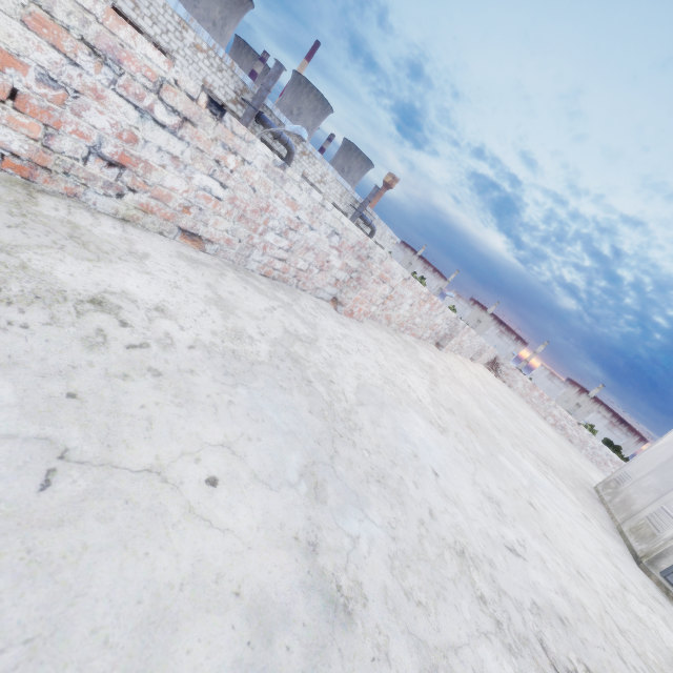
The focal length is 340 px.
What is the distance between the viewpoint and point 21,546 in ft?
1.95

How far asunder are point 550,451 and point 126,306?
7921mm

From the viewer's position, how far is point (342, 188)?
1151 inches

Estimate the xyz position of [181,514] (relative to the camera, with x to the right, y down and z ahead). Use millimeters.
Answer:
(-380, 437, 825)

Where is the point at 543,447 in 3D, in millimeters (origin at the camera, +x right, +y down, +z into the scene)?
(4013, 2155, 6535)

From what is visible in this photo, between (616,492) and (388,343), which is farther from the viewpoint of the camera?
(616,492)

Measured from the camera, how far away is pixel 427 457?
2.17m

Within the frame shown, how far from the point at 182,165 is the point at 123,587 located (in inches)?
75.4

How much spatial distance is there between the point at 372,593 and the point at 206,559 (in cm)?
55

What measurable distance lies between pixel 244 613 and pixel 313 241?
8.45 feet

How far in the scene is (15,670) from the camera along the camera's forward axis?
1.61ft

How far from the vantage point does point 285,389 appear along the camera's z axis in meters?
1.63

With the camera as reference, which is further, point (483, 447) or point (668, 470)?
point (668, 470)

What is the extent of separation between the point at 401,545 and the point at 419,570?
0.33 feet

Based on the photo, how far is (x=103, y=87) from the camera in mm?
1449

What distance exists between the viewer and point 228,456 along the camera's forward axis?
107cm

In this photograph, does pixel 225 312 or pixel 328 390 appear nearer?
pixel 225 312

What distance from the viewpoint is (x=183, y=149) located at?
1.80 meters

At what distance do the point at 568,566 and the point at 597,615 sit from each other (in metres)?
0.34

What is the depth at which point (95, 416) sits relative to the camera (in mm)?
870

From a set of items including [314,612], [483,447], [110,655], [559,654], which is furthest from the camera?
[483,447]

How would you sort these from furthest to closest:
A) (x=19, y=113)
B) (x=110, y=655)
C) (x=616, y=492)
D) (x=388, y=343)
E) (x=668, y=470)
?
(x=616, y=492) → (x=668, y=470) → (x=388, y=343) → (x=19, y=113) → (x=110, y=655)

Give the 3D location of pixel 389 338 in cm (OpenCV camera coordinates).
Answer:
(72, 2, 453)
